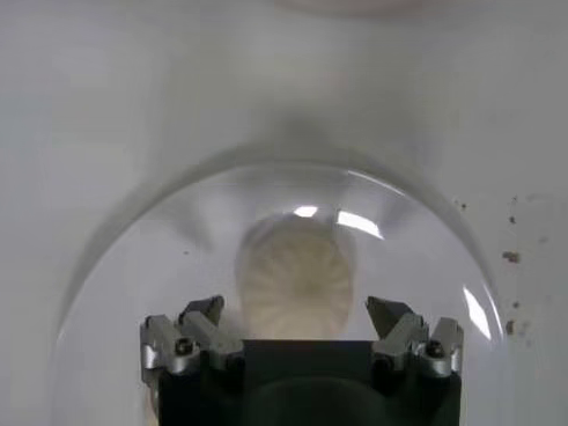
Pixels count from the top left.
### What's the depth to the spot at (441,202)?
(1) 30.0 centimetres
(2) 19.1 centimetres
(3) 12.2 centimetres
1

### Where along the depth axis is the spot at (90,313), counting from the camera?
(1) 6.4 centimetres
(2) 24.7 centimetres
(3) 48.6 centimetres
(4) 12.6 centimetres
2

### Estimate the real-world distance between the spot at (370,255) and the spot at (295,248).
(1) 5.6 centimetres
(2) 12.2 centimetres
1

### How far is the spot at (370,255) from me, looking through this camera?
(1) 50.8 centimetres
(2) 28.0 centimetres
2

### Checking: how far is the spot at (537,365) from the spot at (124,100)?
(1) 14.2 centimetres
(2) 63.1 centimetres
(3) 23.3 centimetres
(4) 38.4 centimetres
4

